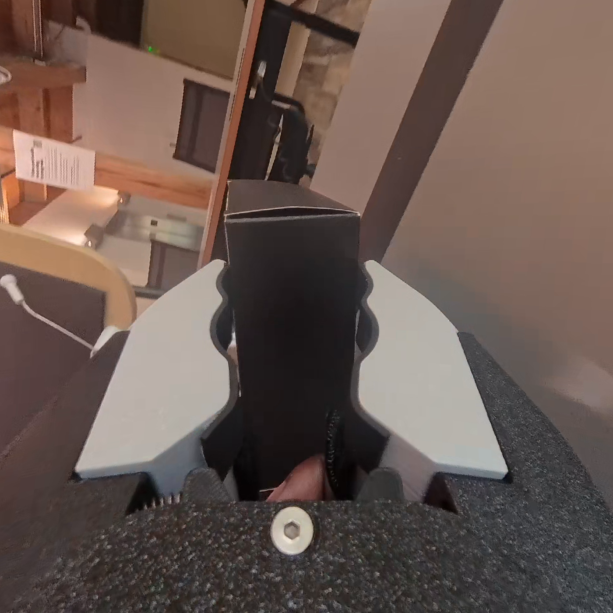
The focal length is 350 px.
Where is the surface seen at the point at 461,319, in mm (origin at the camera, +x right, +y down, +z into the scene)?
(62, 4, 144)

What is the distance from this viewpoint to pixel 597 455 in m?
0.094

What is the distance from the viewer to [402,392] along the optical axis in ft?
0.255

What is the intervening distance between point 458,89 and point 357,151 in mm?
109

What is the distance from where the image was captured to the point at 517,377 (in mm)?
118

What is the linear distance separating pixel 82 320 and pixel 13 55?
245.45 inches

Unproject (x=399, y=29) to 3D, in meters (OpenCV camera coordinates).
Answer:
(0.063, -0.188, 0.229)

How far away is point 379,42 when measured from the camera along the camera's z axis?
25.7cm

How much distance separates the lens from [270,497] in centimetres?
14.7

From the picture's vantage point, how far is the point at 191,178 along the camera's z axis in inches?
94.57

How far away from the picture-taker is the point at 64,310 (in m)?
0.280

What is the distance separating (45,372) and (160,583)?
338mm

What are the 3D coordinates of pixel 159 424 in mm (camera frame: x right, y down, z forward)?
(-29, 23, 70)

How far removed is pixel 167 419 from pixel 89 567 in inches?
1.01

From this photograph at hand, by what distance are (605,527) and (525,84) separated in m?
0.142

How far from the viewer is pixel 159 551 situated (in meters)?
0.049

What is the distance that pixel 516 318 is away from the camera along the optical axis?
0.397 ft
